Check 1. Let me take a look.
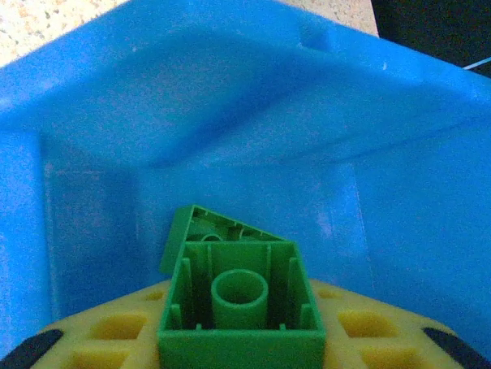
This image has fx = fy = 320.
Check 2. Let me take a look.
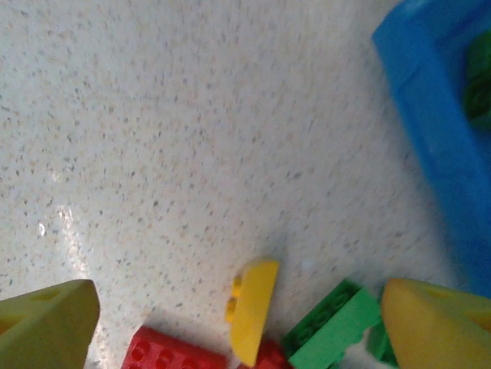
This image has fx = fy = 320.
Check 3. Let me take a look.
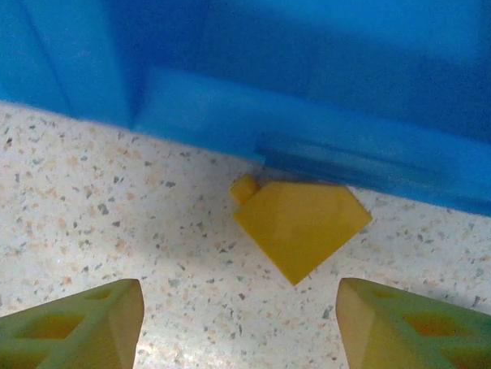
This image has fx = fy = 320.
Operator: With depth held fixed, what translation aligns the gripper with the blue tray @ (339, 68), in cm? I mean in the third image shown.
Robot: 3.8 cm right and 5.6 cm up.
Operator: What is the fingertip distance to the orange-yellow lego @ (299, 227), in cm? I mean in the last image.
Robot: The orange-yellow lego @ (299, 227) is 2.7 cm away.
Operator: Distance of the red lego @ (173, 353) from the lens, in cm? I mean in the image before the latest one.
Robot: Close to 20.1 cm.
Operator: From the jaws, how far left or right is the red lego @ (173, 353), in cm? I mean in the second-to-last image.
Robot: My estimate is 4.1 cm left.
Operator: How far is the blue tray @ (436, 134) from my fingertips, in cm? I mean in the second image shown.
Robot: 17.7 cm, roughly.
